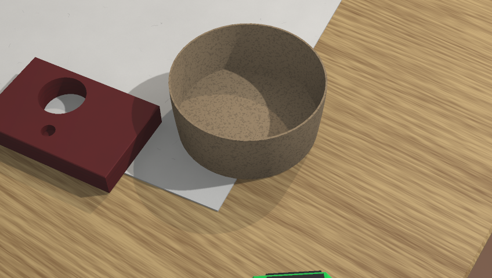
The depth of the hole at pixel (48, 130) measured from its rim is 0.5 cm.
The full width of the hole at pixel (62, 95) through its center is 3.3 cm.
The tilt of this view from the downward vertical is 38 deg.
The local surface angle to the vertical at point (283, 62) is 4 deg.
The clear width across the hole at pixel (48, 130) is 1.0 cm.
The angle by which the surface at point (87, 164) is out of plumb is 90 deg.
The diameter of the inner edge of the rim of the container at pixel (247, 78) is 9.8 cm.
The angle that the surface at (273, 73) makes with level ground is 0 deg.
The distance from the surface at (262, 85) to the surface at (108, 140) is 11.5 cm.
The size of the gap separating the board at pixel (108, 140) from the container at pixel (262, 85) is 0.9 cm.
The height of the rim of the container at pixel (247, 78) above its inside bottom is 3.8 cm.
